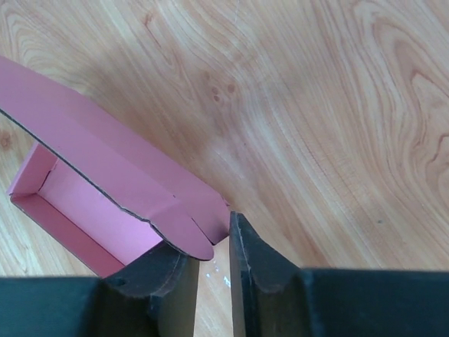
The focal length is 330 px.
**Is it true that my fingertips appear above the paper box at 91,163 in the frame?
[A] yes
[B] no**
B

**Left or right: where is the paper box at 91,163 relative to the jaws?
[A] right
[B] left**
B

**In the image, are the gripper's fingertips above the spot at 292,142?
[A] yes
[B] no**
B

